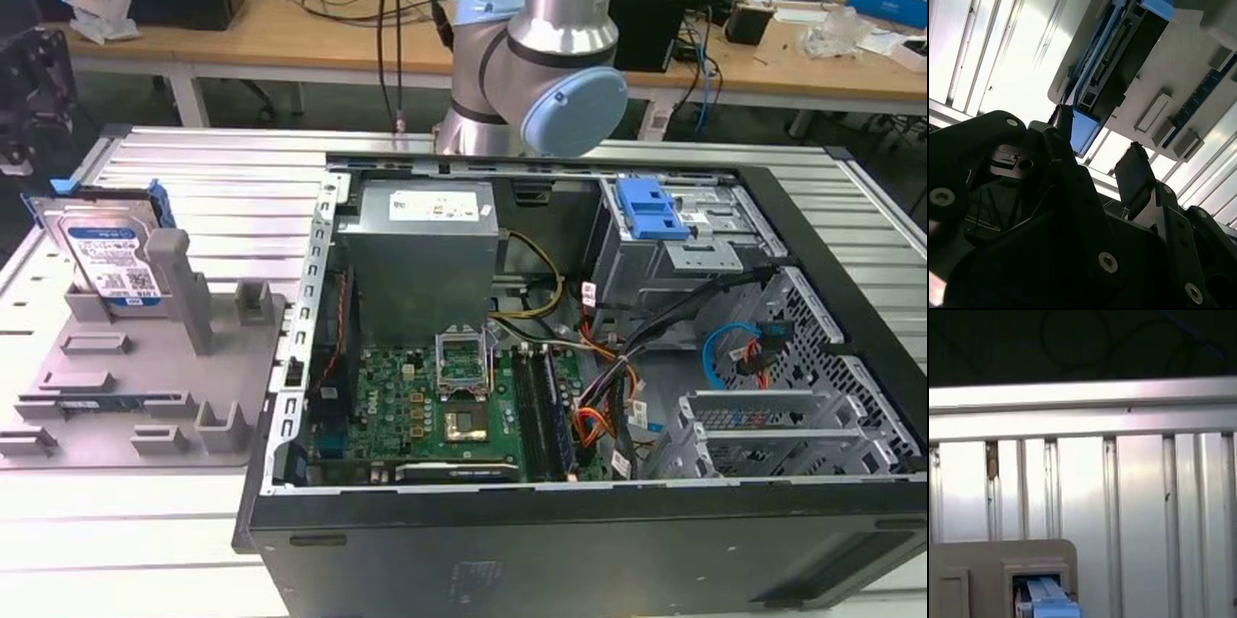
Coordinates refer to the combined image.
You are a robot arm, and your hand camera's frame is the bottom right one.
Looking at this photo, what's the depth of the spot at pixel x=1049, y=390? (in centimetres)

33.5 cm.

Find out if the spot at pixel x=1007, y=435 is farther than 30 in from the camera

No.

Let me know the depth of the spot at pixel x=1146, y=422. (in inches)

13.5 in.

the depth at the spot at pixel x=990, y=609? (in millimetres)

303 mm.

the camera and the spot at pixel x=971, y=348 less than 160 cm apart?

Yes.

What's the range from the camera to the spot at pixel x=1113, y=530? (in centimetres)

33.3 cm.

